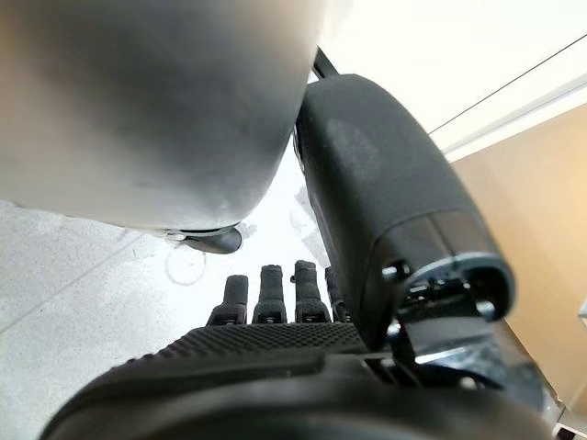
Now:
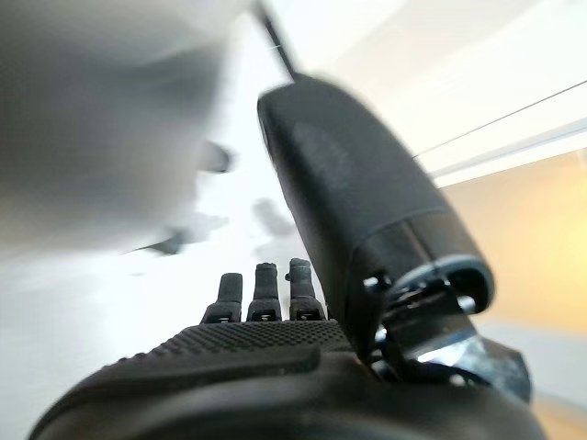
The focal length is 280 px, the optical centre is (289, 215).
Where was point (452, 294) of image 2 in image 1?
on the gripper
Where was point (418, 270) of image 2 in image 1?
on the gripper
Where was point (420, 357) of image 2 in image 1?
on the gripper
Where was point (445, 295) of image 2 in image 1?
on the gripper
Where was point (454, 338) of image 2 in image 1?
on the gripper
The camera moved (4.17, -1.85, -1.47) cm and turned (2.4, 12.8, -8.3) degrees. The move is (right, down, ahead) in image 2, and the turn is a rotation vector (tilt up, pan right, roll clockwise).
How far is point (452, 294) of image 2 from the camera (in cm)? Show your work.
Match in image 1: it moves with the camera, so can't triangulate
Depth by eye: about 4.8 cm
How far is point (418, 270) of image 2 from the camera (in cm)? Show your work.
Match in image 1: it moves with the camera, so can't triangulate
Depth by eye: about 4.3 cm
